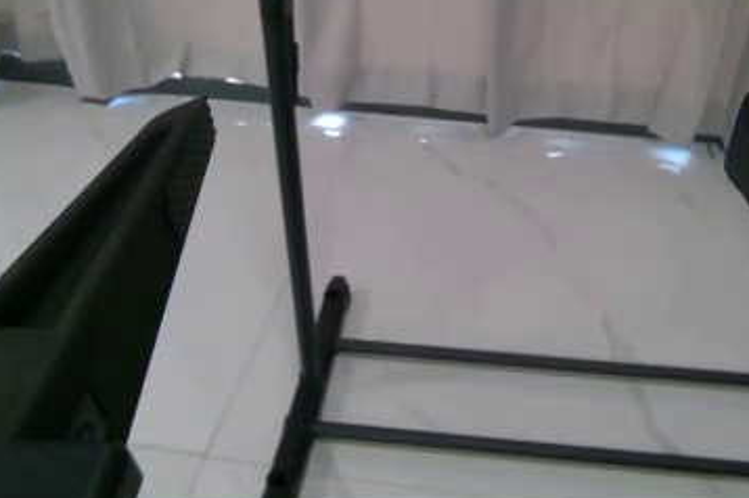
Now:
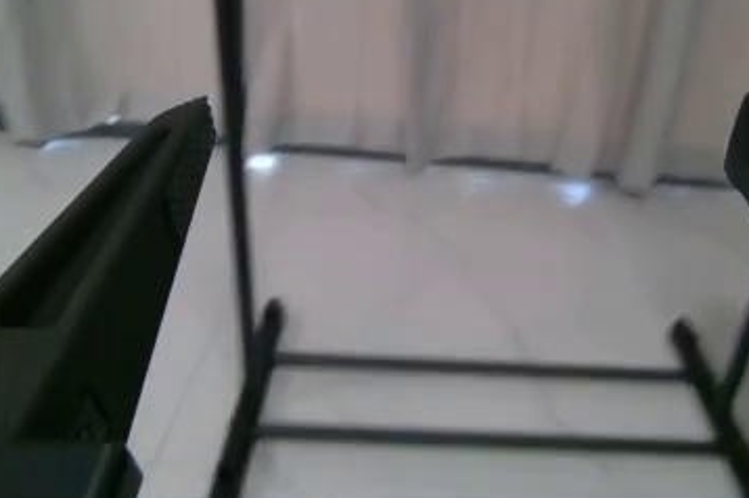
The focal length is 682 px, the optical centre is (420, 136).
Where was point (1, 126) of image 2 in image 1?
[68, 82]
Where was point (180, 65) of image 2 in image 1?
[241, 16]
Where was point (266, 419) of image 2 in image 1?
[327, 415]
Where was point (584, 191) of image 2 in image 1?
[686, 158]
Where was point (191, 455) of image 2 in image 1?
[249, 451]
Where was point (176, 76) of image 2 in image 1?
[239, 27]
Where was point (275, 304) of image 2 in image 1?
[338, 282]
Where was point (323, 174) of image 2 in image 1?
[395, 136]
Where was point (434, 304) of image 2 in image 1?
[514, 287]
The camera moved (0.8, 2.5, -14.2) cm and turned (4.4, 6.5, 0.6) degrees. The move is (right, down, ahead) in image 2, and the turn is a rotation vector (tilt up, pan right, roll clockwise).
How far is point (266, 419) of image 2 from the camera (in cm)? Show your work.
Match in image 1: (327, 415)
Lens distortion: small
With the camera's turn undone = (327, 415) rotated by (-4.4, -6.5, -0.6) degrees = (245, 487)
Shift in y = 487 − 419 = 68 px
Pixels from centre = 487 − 136 = 351 px
Depth = (focal length × move down − pixels from centre × move ahead) ÷ shift = (682 × 2.5 − 351 × (-14.2)) ÷ 68 = (1705 − (-4984.2)) ÷ 68 = 6689.2 ÷ 68 = 98.4 cm
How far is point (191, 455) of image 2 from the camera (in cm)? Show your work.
Match in image 1: (249, 451)
Lens distortion: small
With the camera's turn undone = (249, 451) rotated by (-4.4, -6.5, -0.6) degrees = (159, 533)
Shift in y = 533 − 455 = 78 px
Pixels from centre = 533 − 136 = 397 px
Depth = (focal length × move down − pixels from centre × move ahead) ÷ shift = (682 × 2.5 − 397 × (-14.2)) ÷ 78 = (1705 − (-5637.4)) ÷ 78 = 7342.4 ÷ 78 = 94.1 cm
